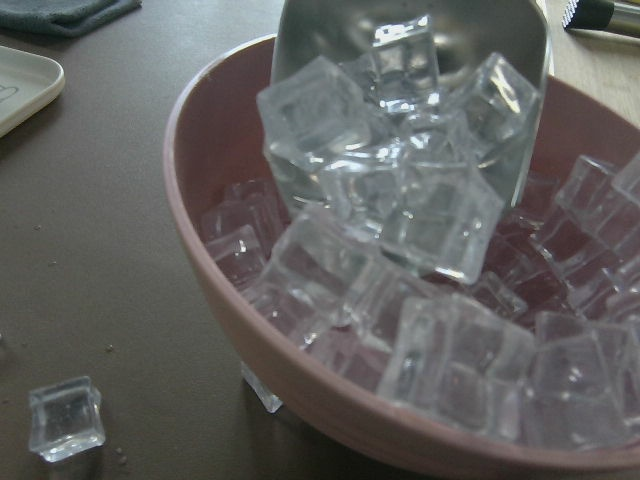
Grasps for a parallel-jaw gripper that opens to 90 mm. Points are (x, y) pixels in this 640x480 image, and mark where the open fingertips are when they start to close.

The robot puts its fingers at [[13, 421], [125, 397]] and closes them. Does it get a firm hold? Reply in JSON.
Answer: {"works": true}

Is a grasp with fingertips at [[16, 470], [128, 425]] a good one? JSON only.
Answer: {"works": true}

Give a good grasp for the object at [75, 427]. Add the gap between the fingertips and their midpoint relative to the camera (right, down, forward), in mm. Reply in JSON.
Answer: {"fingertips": [[9, 442], [128, 401]], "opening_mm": 45, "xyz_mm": [-100, 72, 186]}

